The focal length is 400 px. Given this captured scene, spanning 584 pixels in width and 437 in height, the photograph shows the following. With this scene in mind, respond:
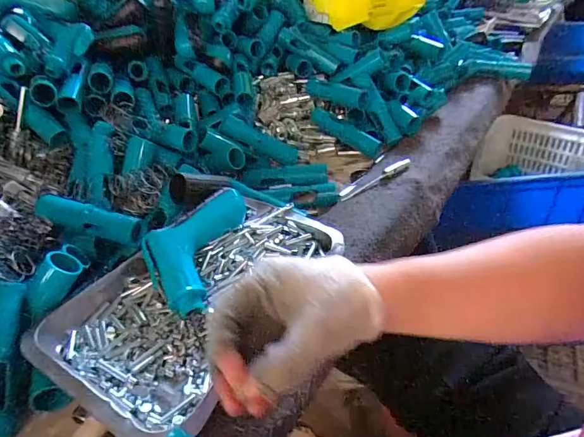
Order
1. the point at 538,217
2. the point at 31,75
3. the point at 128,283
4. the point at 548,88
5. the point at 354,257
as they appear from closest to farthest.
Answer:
1. the point at 128,283
2. the point at 354,257
3. the point at 31,75
4. the point at 538,217
5. the point at 548,88

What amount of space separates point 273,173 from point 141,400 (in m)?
0.34

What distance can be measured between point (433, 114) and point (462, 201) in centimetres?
20.5

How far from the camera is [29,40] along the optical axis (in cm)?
55.2

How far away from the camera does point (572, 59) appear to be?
168.1cm

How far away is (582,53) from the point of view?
168.6cm

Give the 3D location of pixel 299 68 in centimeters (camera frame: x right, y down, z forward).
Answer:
(1.4, -27.1, 72.4)

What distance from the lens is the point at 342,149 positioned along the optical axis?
64.2cm

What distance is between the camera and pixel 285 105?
0.69 meters

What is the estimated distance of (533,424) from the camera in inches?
17.87

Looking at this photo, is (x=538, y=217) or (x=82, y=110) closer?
(x=82, y=110)

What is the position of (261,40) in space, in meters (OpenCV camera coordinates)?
(-0.053, -0.314, 0.706)

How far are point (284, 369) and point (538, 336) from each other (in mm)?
210

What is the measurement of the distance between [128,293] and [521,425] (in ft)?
1.50

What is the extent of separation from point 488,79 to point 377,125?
33.6cm

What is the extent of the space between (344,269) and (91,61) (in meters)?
0.50

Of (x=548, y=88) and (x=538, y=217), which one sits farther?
(x=548, y=88)

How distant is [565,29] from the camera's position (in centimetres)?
179.1

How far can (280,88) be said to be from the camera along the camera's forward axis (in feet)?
2.32

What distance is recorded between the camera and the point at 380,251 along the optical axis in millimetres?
441

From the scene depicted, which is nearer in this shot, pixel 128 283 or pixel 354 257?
pixel 128 283

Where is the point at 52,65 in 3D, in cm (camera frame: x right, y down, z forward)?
(-32.2, -20.6, 53.9)

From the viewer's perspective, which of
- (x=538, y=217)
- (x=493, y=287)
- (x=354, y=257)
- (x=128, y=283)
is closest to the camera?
(x=493, y=287)
